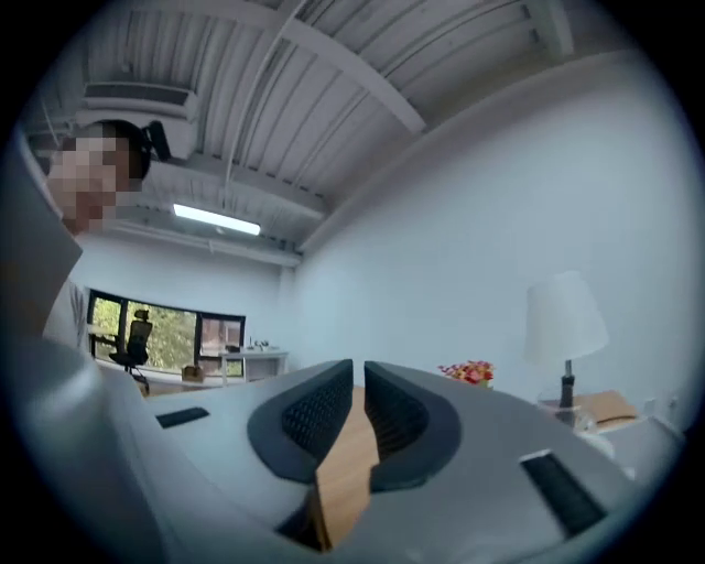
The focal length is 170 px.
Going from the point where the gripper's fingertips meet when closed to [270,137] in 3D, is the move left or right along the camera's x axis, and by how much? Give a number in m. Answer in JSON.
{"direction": "left", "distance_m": 0.921}

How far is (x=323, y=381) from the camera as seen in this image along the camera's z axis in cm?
7.5

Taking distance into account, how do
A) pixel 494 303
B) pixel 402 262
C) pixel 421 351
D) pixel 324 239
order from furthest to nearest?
pixel 324 239 → pixel 402 262 → pixel 421 351 → pixel 494 303

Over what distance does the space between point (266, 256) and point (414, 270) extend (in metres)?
2.86

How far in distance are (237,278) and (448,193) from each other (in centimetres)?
380.5

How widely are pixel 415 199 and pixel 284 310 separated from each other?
3198 mm

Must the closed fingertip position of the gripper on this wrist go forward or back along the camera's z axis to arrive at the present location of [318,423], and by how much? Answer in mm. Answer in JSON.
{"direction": "back", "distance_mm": 40}

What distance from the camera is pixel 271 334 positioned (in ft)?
11.03

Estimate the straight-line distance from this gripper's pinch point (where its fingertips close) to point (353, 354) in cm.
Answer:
170.9

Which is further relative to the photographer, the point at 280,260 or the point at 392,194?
the point at 280,260

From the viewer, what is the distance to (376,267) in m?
1.58

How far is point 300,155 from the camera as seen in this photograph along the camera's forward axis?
1682 millimetres

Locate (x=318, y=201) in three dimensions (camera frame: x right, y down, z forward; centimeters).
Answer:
(-54.7, -118.9, 238.9)

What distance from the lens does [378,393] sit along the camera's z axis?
84 millimetres

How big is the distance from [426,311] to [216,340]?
394.9 cm

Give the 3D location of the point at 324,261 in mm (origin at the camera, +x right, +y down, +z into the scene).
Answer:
(-451, -248, 2453)

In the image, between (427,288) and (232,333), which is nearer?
(427,288)

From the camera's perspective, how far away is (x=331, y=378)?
80 millimetres

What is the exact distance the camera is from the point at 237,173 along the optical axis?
1639mm

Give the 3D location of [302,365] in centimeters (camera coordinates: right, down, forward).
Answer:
(-88.1, 147.6, 254.8)

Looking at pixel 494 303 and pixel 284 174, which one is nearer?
pixel 494 303

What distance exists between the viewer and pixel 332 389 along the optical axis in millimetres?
79

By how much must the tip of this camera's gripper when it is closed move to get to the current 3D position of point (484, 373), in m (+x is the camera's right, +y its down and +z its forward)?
(0.343, 0.196, 0.222)

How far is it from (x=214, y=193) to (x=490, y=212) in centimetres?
339.0

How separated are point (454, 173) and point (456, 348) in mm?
1260

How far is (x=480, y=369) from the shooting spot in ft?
1.11

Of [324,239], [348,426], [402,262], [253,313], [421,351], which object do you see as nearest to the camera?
[348,426]
